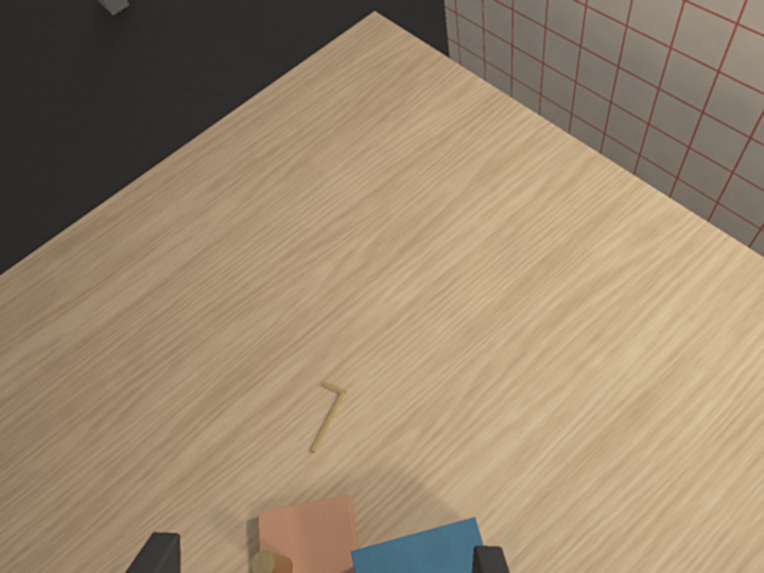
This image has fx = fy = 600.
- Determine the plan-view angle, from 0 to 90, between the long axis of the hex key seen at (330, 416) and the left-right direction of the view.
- Around 64 deg
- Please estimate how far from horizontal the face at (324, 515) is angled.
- Around 0 deg
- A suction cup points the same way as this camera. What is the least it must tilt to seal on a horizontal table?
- Around 31 deg
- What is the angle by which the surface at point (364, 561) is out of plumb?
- Around 90 deg
